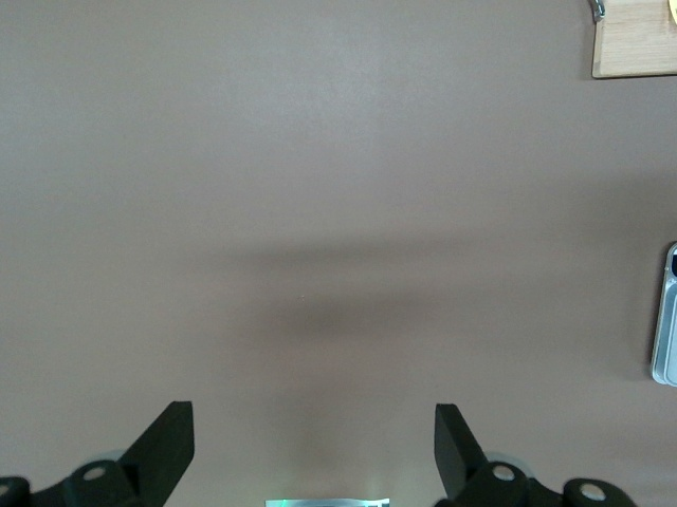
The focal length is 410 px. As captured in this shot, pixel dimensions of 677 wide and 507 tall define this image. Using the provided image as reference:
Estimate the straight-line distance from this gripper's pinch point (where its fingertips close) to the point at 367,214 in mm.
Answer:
378

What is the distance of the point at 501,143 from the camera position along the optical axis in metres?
0.498

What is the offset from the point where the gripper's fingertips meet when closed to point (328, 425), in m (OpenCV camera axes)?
(-0.009, 0.182, 0.434)

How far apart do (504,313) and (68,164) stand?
1.950ft

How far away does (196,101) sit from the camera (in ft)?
1.600

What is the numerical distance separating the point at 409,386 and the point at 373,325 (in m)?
0.107

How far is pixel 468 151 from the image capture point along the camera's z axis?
501 mm

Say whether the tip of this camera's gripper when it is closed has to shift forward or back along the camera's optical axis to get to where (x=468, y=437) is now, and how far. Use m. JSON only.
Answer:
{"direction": "back", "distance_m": 0.042}

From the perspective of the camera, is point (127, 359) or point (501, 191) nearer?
point (501, 191)

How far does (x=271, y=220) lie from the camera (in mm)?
523

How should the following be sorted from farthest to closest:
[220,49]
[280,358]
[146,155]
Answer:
1. [280,358]
2. [146,155]
3. [220,49]

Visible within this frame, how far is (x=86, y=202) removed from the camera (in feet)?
1.699

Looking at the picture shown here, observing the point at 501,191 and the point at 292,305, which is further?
the point at 292,305

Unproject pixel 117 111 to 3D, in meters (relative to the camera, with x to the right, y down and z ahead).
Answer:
(-0.270, -0.177, 0.491)

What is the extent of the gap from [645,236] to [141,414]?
737mm

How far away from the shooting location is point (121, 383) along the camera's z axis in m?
0.582

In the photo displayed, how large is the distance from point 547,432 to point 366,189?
447 mm

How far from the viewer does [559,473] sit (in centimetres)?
61.8

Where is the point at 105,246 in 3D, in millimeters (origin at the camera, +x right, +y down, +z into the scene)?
(-309, -15, 532)

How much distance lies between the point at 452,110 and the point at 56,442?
728 millimetres

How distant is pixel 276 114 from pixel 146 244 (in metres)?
0.238

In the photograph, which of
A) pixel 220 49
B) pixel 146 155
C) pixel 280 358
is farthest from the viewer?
pixel 280 358

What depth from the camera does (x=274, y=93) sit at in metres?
0.485

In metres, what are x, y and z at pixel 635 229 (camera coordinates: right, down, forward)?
(0.379, -0.037, 0.524)

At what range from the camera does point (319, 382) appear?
580mm

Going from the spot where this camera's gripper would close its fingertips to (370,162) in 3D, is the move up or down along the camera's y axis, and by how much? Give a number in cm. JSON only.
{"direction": "up", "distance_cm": 18.1}

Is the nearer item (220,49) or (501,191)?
(220,49)
